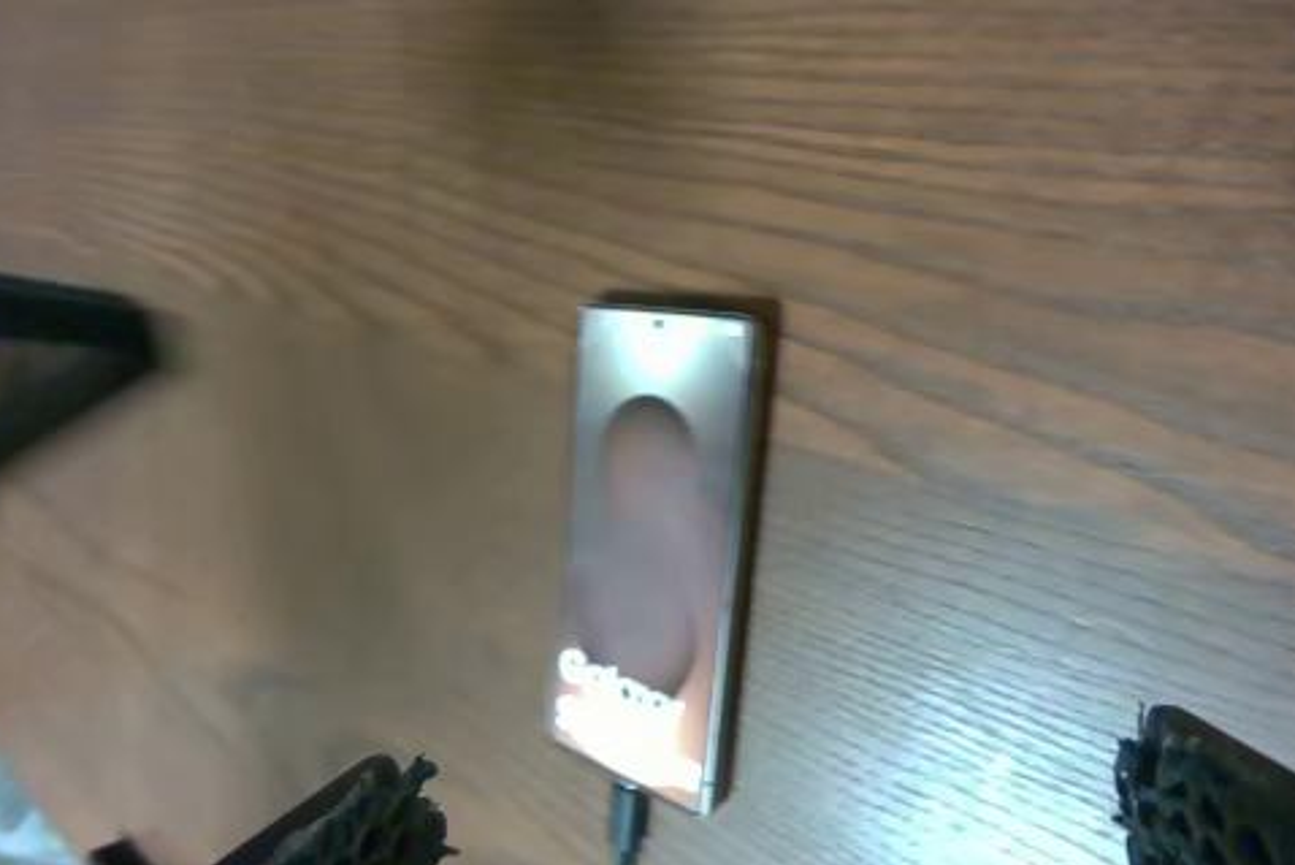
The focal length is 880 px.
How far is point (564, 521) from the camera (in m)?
0.326
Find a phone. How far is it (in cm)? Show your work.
Pixel: (670, 364)
Opposite edges: (638, 783), (677, 310)
Size in the image = √((677 − 638)² + (783 − 310)²) = 475 px
Real size ≈ 15.9 cm
Depth = focal length × real size / size in the image = 880 × 15.9 / 475 = 29.5 cm
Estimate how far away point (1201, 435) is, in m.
0.204
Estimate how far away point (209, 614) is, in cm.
49.7
